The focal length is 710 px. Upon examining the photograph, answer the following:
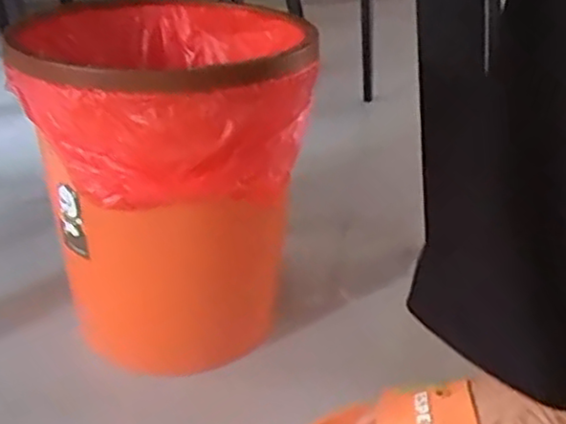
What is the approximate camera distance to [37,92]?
1.692 ft

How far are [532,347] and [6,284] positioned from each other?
0.53 m

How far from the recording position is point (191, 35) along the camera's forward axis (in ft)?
2.15

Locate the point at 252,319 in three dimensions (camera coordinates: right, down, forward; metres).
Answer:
(-0.027, 0.095, 0.626)

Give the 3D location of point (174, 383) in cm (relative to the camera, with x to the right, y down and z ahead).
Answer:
(-9.4, 14.9, 60.9)

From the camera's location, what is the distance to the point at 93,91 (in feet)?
1.53

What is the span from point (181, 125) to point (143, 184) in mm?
51

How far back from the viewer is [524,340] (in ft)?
1.39

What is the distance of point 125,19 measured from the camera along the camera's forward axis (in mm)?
651

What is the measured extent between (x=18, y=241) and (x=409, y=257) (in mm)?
591

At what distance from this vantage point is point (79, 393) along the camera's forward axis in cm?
58.4

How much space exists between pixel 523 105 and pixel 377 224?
69.5 cm

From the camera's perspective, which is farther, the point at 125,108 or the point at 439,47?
the point at 439,47

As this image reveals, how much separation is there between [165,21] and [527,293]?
1.370 feet

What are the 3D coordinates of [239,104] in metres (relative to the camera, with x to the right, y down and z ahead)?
(-0.031, -0.076, 0.501)

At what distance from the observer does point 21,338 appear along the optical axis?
2.127ft

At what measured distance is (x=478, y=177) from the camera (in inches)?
16.77

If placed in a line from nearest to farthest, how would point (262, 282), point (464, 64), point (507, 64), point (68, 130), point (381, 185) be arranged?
point (507, 64) < point (68, 130) < point (262, 282) < point (464, 64) < point (381, 185)

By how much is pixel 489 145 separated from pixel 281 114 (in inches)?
6.58

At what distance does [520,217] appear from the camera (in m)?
0.41

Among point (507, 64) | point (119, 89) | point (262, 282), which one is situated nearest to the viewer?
point (507, 64)

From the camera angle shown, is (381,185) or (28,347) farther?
(381,185)
